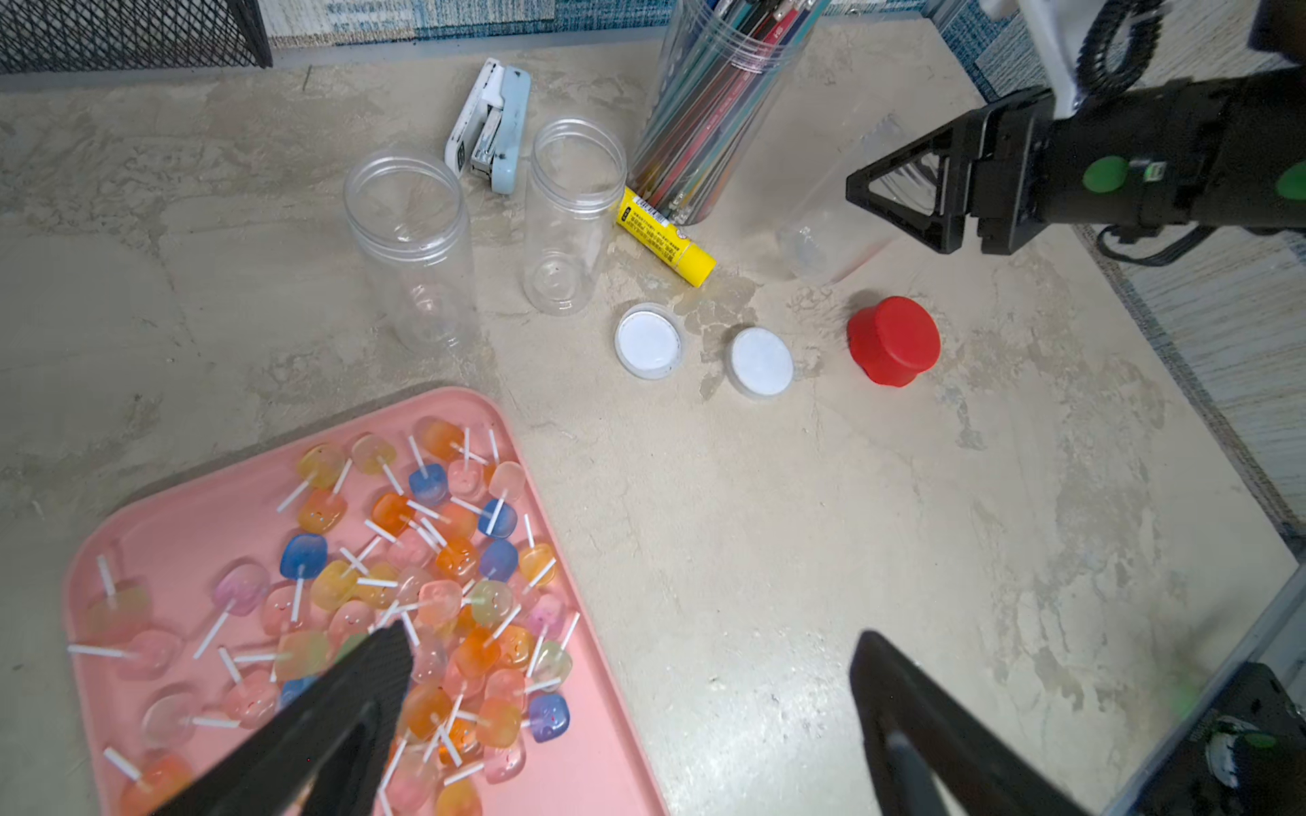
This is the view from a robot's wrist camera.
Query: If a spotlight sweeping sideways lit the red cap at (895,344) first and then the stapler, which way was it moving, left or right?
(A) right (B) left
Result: (B)
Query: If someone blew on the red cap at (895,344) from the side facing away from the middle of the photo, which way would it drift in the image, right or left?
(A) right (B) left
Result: (B)
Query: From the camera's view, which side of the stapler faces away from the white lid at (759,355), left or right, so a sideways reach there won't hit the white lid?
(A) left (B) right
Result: (A)
